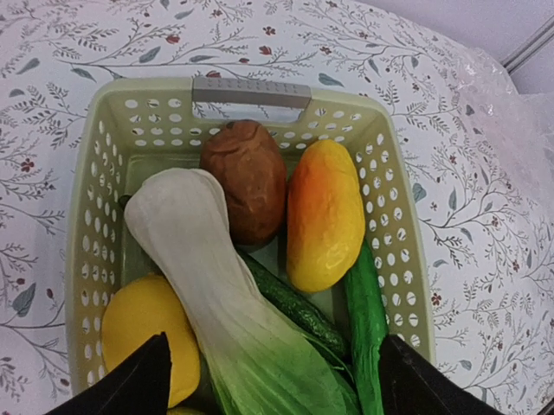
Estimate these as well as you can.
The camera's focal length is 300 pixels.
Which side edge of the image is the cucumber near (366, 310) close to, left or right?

right

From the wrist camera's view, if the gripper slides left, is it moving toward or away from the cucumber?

away from

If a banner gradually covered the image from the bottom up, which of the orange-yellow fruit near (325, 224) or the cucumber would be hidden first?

the cucumber

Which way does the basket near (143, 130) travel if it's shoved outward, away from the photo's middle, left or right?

left

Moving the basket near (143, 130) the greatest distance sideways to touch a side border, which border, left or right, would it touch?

right

